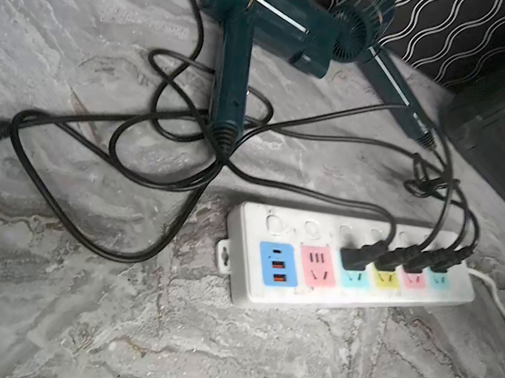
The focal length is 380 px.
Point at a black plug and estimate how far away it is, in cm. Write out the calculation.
Position in the image: (355, 257)
Opposite edges: (341, 261), (385, 252)
Size in pixels = sqrt((385 - 341)**2 + (261 - 252)**2) = 45 px
True size ~ 3.8 cm
Distance from the camera = focal length * true size / size in pixels = 380 * 3.8 / 45 = 32.1 cm
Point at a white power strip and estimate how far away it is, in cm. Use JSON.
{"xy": [280, 262], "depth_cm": 31.1}
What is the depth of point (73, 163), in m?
0.283
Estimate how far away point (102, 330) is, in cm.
25.5
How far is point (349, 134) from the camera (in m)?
0.465
